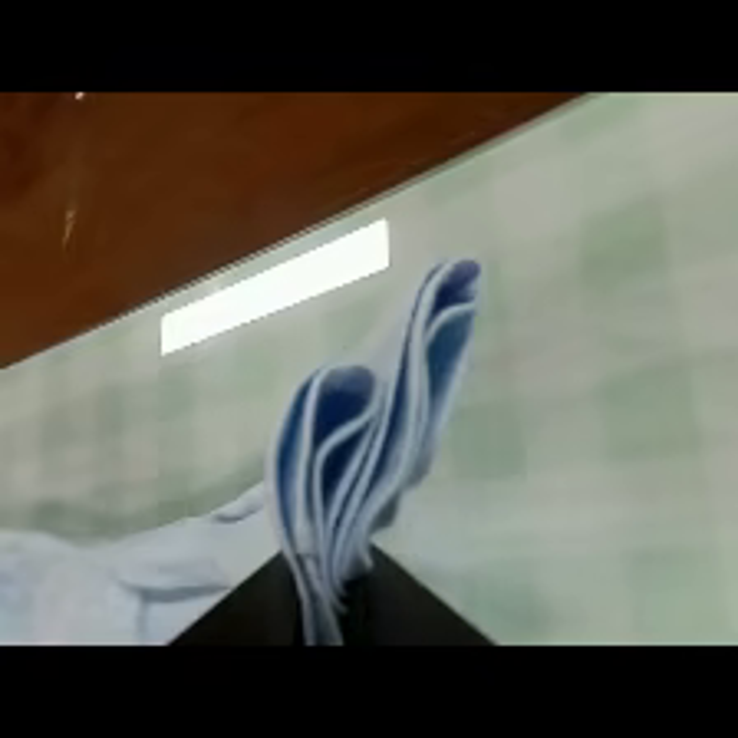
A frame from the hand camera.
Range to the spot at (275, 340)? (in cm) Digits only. 46.3
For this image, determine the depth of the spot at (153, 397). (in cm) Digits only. 53.1
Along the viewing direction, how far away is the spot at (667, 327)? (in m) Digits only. 0.310
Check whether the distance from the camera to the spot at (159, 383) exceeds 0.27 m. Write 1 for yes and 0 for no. 1
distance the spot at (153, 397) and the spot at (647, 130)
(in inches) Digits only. 13.6
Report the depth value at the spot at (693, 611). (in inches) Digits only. 11.3
